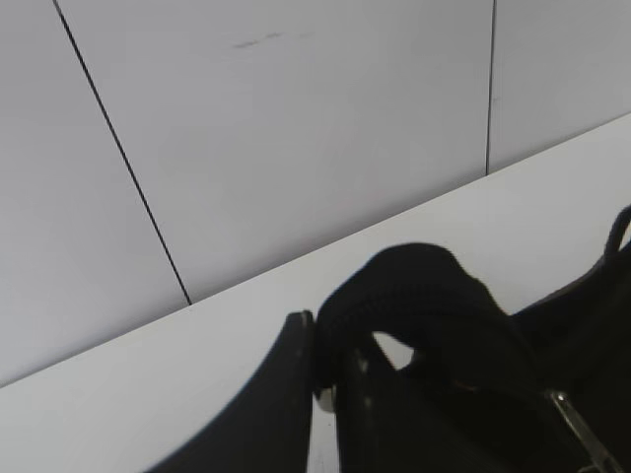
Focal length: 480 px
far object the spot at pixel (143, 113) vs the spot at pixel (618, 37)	the spot at pixel (618, 37)
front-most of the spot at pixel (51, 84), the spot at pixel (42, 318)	the spot at pixel (51, 84)
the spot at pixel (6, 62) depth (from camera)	14 inches
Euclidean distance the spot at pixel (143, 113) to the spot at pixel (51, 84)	3 inches
